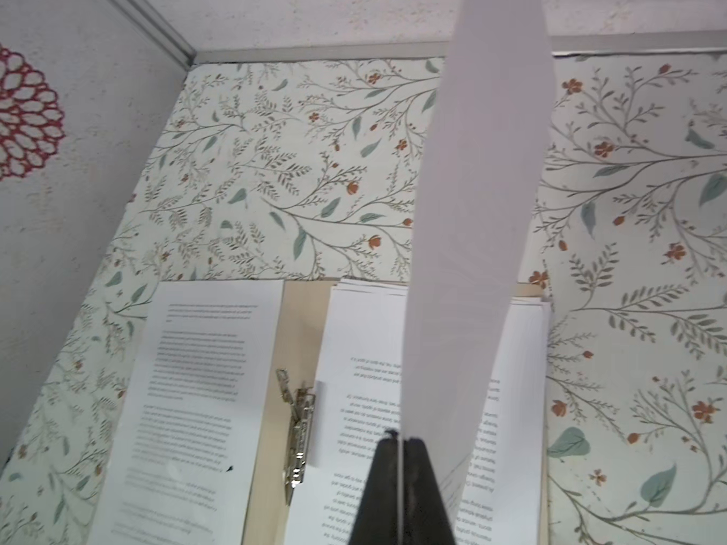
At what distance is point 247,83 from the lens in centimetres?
56.3

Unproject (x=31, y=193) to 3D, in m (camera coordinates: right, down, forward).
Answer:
(-0.476, -0.110, 0.574)

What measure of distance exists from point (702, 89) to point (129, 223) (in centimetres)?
73.0

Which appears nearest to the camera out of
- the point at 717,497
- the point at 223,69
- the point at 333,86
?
the point at 717,497

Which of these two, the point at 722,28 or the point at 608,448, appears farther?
the point at 722,28

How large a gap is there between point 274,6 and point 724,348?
0.625 metres

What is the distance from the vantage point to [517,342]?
30.2 cm

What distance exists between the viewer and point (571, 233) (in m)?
0.306

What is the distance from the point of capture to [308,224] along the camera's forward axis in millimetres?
440

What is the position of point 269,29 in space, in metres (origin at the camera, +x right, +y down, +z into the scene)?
(-0.141, -0.352, 0.557)

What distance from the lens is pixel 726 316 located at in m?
0.243

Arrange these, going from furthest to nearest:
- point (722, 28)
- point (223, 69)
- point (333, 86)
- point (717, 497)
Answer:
point (223, 69) → point (333, 86) → point (722, 28) → point (717, 497)

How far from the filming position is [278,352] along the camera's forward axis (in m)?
0.407

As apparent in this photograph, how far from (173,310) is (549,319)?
1.473ft

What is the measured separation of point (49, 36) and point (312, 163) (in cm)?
43.1

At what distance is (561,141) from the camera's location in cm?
33.1

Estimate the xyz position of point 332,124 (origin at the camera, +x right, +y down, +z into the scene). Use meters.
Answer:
(-0.038, -0.181, 0.467)

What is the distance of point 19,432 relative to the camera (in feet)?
2.053

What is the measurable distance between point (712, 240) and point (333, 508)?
38.6 cm

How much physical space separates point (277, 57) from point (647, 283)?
1.827 ft

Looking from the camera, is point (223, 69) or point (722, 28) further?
point (223, 69)

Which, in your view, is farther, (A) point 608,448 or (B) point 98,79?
(B) point 98,79

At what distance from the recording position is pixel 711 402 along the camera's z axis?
0.238 meters
